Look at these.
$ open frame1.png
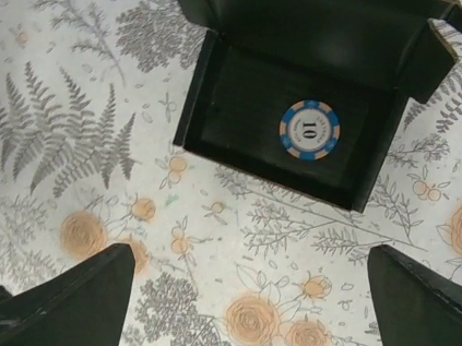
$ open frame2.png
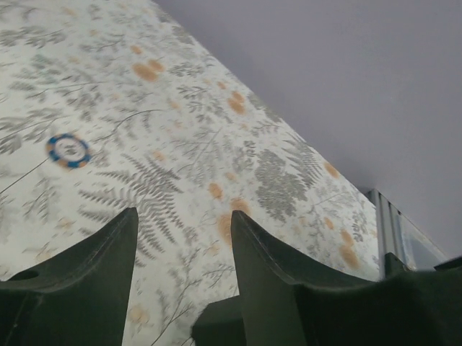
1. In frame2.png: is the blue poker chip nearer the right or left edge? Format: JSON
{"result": "left"}
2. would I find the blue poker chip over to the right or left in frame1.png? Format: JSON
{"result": "right"}
